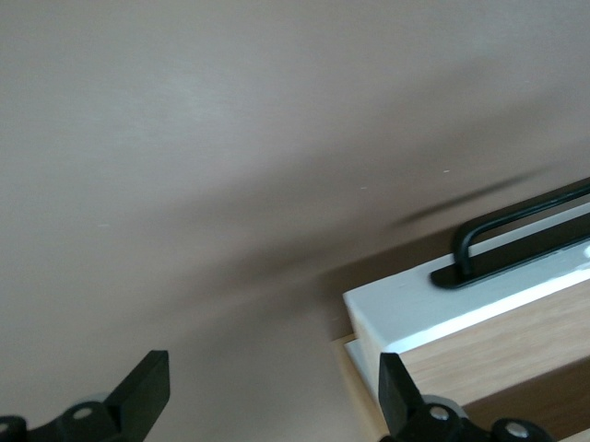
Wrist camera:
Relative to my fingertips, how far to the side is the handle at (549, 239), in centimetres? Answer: 19.1 centimetres to the right
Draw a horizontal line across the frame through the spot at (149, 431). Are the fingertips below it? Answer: No
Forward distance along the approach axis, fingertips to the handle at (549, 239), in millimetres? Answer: Approx. 94 millimetres
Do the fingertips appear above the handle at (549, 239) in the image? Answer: No
